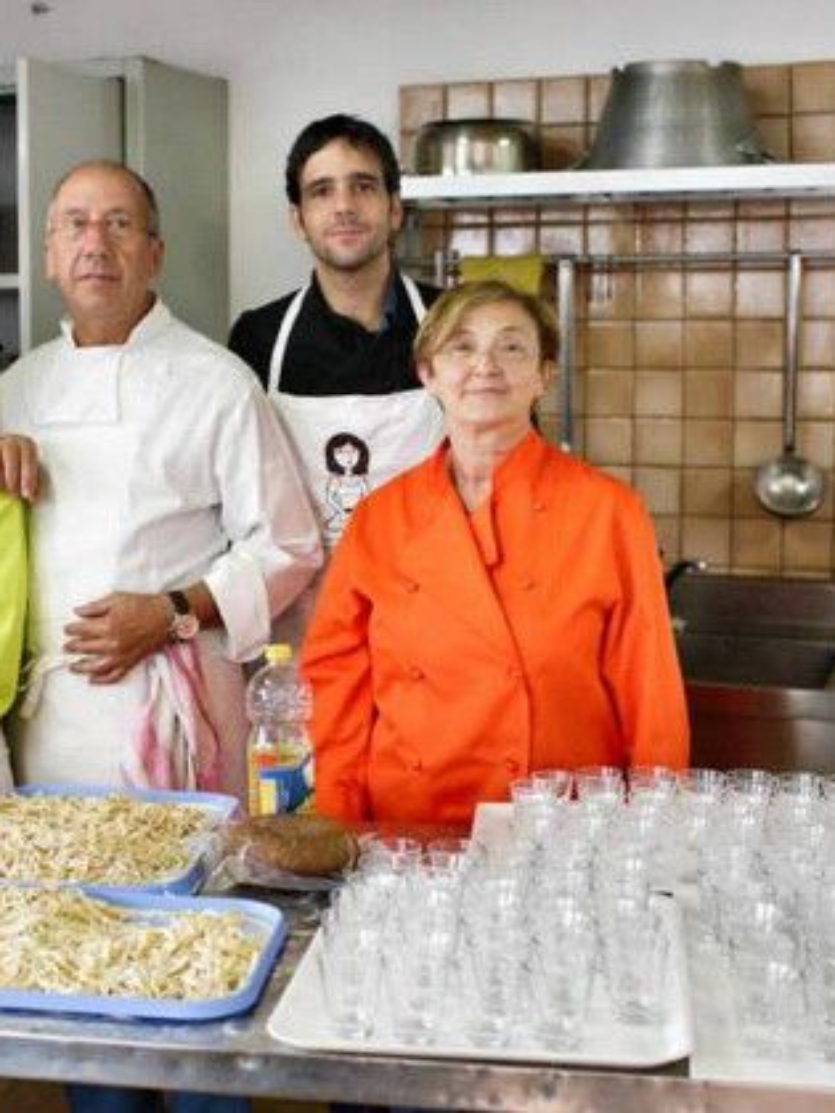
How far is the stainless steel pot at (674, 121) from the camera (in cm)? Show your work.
Edge pixels: (582, 161), (768, 156)
Actual size ≈ 34.5 cm
Size in pixels = √((768 − 582)² + (161 − 156)²) = 186 px
Focal length ≈ 1740 px
Depth = focal length × actual size / size in pixels = 1740 × 34.5 / 186 = 322.7 cm
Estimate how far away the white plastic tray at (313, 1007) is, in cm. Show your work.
Edge pixels: (267, 1023), (688, 981)
Actual size ≈ 32.2 cm
Size in pixels = √((688 − 267)² + (1023 − 981)²) = 423 px
Depth = focal length × actual size / size in pixels = 1740 × 32.2 / 423 = 132.5 cm
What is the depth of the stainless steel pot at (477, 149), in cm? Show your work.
Edge pixels: (413, 148), (539, 144)
Actual size ≈ 24.1 cm
Size in pixels = √((539 − 413)² + (148 − 144)²) = 126 px
Depth = focal length × actual size / size in pixels = 1740 × 24.1 / 126 = 332.8 cm
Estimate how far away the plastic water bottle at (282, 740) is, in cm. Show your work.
Edge pixels: (275, 643), (280, 813)
Actual size ≈ 22.2 cm
Size in pixels = √((280 − 275)² + (813 − 643)²) = 170 px
Depth = focal length × actual size / size in pixels = 1740 × 22.2 / 170 = 227.2 cm
